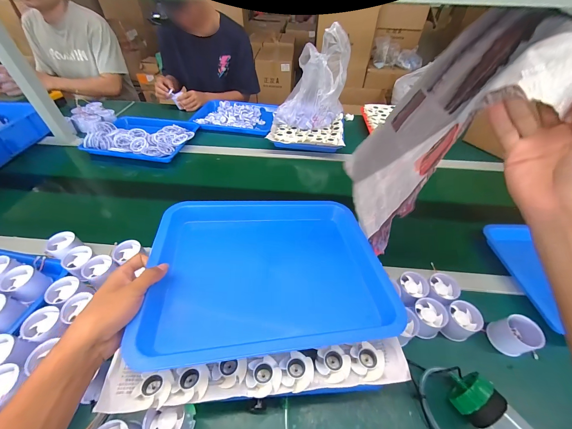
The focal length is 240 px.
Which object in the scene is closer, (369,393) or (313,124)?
(369,393)

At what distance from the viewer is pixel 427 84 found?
1.341 feet

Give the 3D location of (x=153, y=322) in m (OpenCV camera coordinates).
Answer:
(-0.161, 0.130, 0.292)

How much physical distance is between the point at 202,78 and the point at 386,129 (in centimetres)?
106.5

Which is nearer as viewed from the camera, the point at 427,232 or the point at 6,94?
the point at 427,232

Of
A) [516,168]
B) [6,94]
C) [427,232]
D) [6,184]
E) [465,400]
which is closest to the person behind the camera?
[516,168]

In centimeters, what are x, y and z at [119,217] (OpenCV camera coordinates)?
(-84.2, 1.7, 121.9)

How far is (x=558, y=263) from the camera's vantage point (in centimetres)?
22.8

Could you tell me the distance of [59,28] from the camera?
1096 mm

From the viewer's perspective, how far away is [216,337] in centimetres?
38.6

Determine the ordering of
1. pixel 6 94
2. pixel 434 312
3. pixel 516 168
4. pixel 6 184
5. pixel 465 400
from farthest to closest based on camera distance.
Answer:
pixel 6 94, pixel 6 184, pixel 434 312, pixel 465 400, pixel 516 168

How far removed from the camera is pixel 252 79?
1.193 metres

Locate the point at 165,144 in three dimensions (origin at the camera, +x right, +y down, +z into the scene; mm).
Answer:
(-407, -239, 818)

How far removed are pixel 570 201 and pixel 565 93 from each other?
0.323ft

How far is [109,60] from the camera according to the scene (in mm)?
1160

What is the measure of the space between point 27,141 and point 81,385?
3.287 feet

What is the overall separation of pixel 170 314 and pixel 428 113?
0.498m

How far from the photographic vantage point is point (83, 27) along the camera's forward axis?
1.097 metres

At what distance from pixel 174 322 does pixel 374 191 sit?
398mm

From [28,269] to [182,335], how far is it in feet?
1.219

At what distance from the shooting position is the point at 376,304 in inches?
13.34

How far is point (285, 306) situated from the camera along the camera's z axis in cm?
43.9
